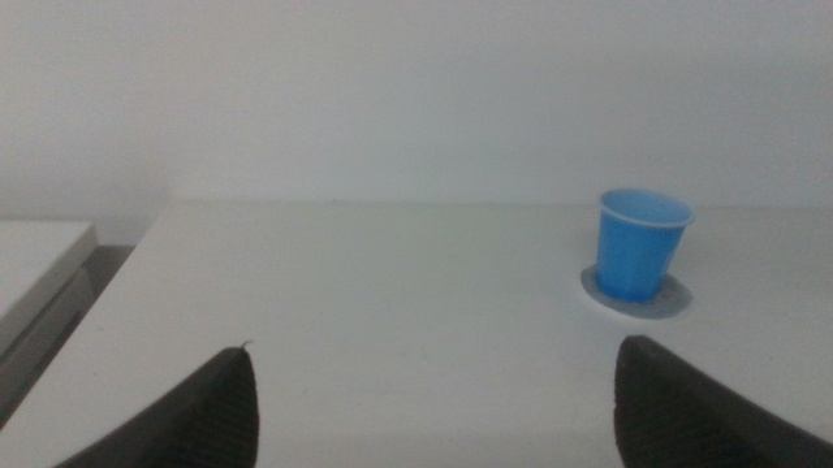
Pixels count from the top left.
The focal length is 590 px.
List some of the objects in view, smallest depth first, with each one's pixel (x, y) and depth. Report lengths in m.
1. blue plastic cup: [641, 230]; 0.437 m
2. gray round coaster: [673, 297]; 0.487 m

